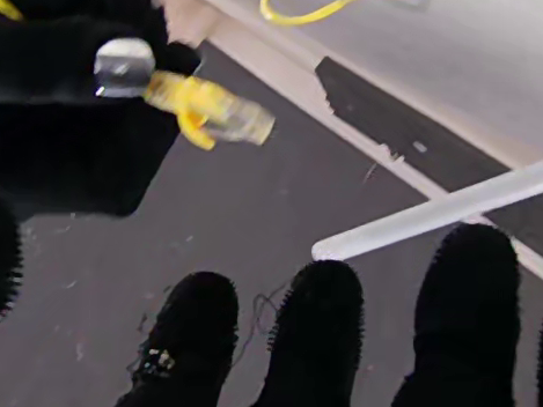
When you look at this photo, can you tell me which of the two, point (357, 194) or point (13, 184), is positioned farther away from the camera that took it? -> point (357, 194)
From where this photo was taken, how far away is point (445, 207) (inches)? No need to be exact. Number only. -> 10
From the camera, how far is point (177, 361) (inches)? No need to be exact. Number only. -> 5
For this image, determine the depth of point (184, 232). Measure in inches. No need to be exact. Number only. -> 28
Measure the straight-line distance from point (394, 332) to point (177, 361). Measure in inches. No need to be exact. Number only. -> 18
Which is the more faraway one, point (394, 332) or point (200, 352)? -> point (394, 332)
